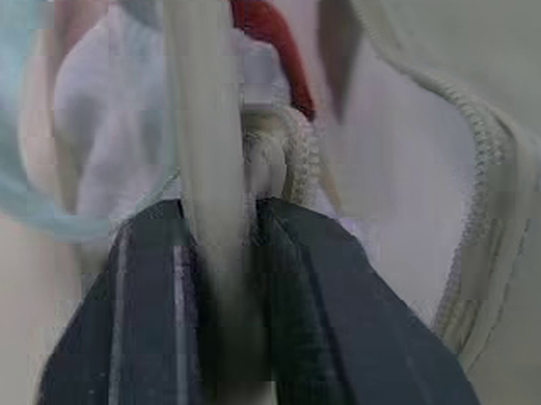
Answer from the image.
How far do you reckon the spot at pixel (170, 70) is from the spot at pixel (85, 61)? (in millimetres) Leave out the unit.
113
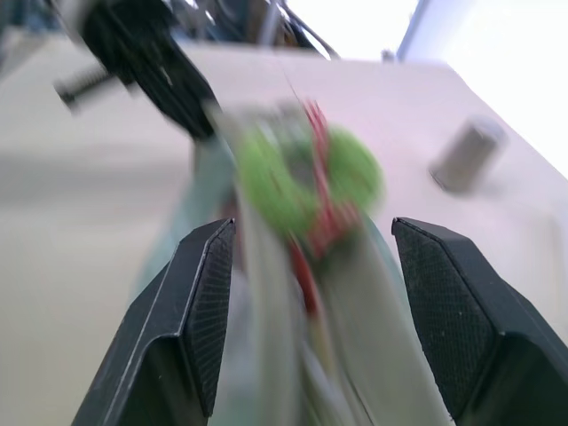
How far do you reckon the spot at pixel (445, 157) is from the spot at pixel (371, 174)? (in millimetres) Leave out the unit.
323
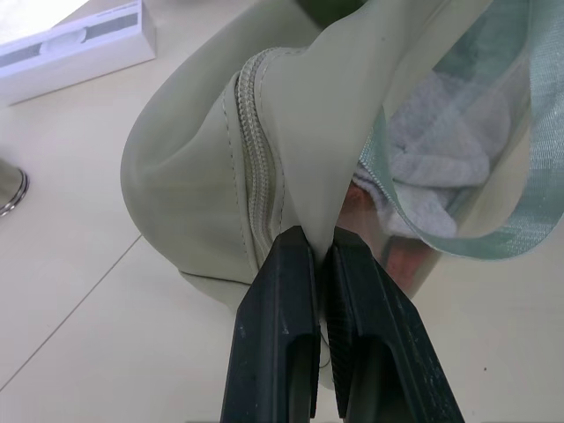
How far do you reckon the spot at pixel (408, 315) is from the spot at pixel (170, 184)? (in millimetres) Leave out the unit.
79
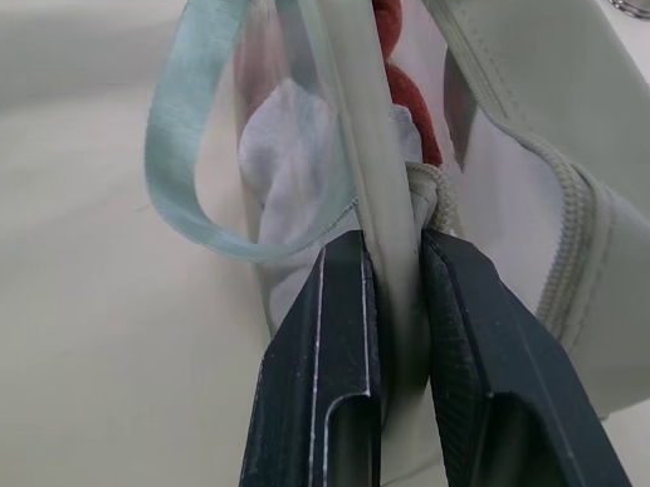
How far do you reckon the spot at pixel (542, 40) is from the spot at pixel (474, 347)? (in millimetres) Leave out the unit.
93
